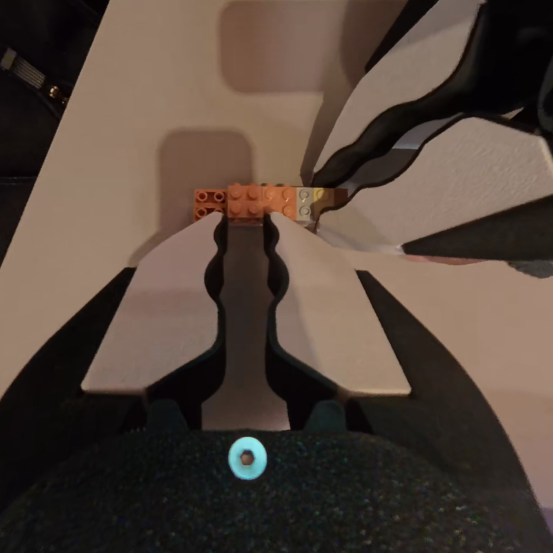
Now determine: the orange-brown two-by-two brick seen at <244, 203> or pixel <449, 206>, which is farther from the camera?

the orange-brown two-by-two brick seen at <244, 203>

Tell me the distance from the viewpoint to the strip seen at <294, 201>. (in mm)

~144 mm

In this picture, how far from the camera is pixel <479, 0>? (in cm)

~8.1 cm

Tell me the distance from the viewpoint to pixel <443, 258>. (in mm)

~142 mm

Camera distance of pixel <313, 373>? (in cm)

~7.1 cm

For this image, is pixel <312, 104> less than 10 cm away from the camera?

nope

